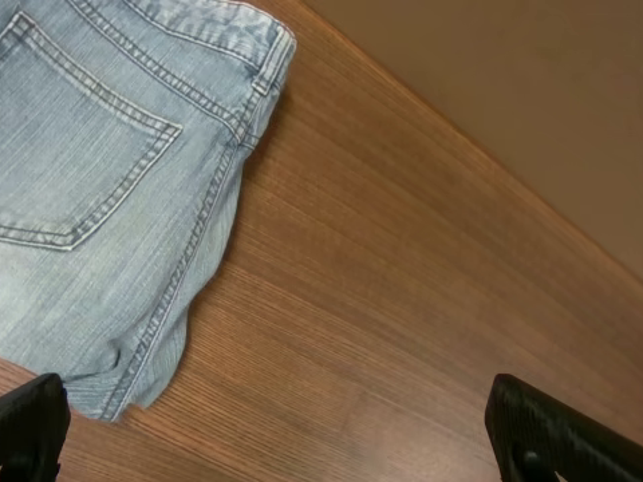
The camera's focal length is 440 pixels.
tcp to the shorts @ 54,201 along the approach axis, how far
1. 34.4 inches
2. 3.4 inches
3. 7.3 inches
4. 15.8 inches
3

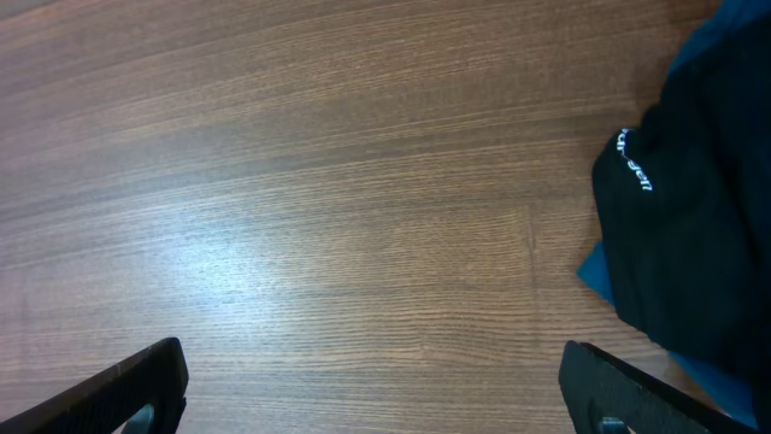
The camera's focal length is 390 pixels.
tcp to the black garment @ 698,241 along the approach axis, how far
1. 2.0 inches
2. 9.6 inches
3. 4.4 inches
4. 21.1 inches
3

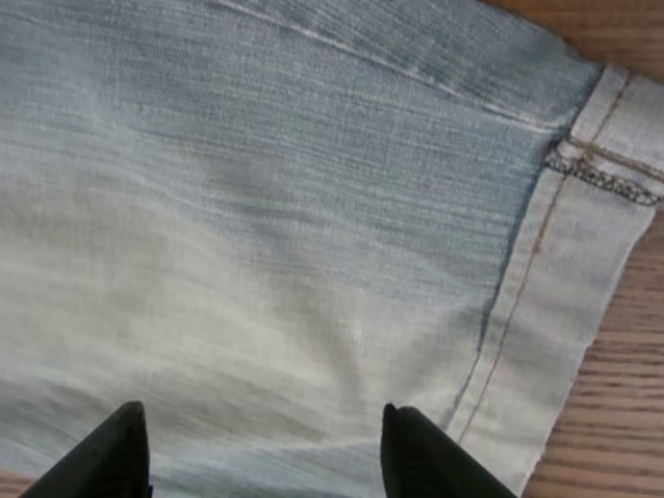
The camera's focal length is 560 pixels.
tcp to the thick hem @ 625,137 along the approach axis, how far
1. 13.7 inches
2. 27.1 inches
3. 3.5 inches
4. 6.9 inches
3

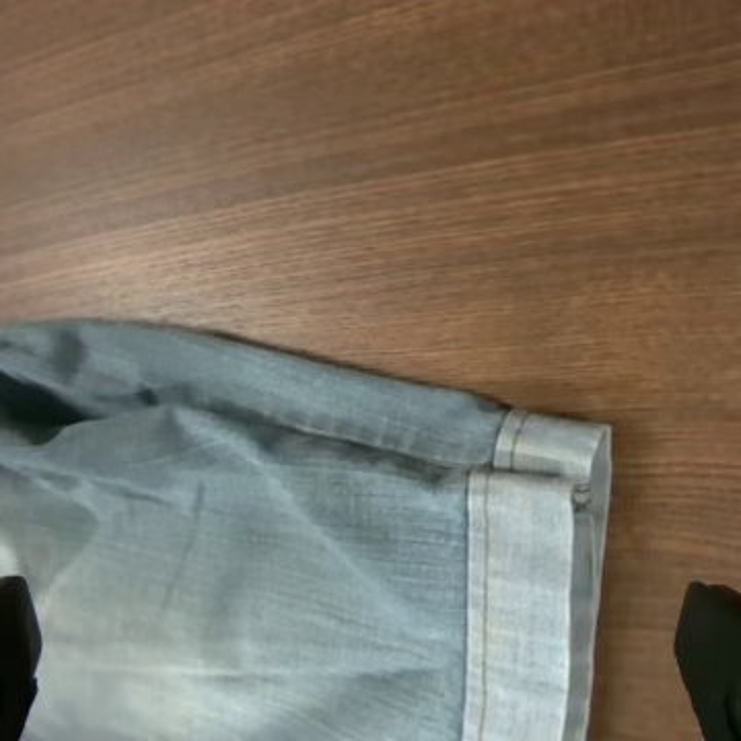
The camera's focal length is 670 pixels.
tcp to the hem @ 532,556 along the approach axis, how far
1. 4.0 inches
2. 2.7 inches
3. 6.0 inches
1

